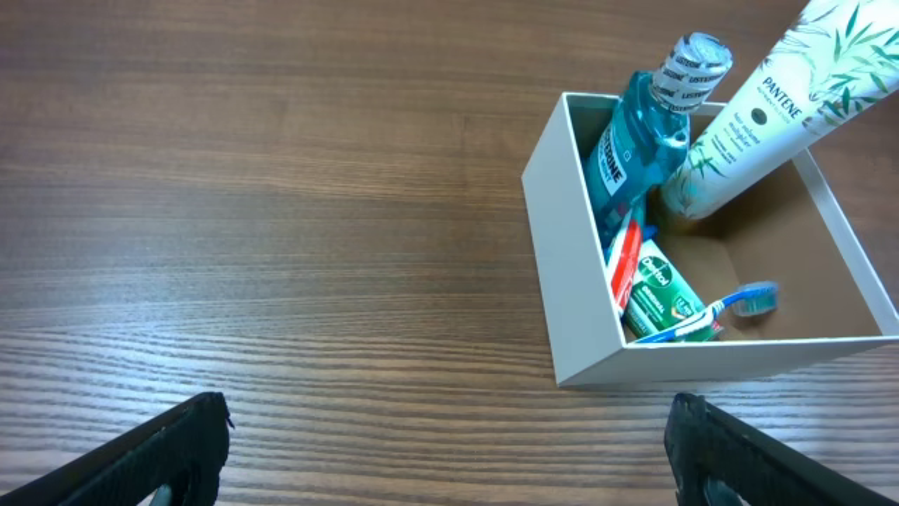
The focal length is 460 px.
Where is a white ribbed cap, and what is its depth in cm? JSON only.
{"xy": [688, 76], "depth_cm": 24.6}
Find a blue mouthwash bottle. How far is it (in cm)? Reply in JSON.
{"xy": [638, 155], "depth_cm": 28.4}
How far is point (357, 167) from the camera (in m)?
0.390
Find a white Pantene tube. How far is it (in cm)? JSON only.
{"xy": [825, 75], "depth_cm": 26.3}
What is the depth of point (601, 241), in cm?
35.7
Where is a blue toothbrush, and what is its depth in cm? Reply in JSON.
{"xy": [753, 300], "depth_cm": 34.9}
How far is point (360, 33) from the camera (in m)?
0.467
